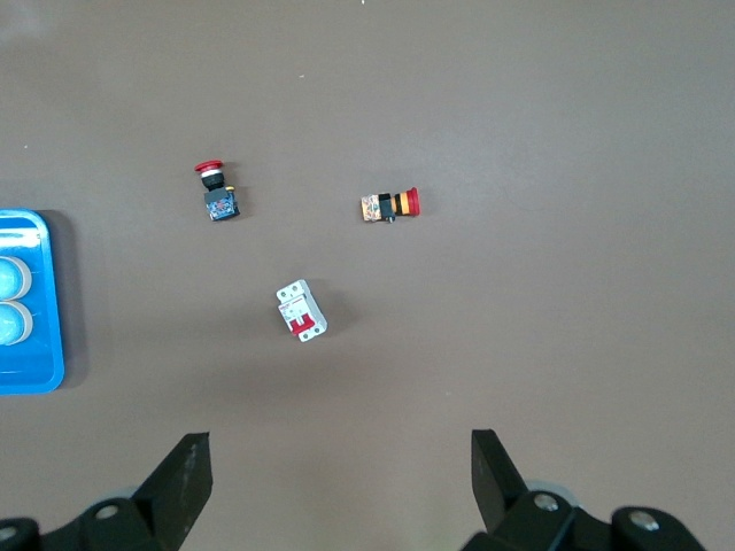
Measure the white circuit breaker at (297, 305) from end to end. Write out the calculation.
Real span ≈ 7.5 cm
Edge pixels: (287, 286), (313, 336)
Span in the image = √((313 − 287)² + (336 − 286)²) = 56 px
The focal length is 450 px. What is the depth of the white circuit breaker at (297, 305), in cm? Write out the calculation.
Depth = focal length × real span ÷ span in the image = 450 × 7.5 ÷ 56 = 60.3 cm
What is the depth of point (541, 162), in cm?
61.1
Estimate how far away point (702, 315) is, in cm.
62.7
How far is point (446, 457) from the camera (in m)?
0.659
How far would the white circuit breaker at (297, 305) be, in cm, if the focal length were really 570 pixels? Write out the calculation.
Depth = focal length × real span ÷ span in the image = 570 × 7.5 ÷ 56 = 76.3 cm
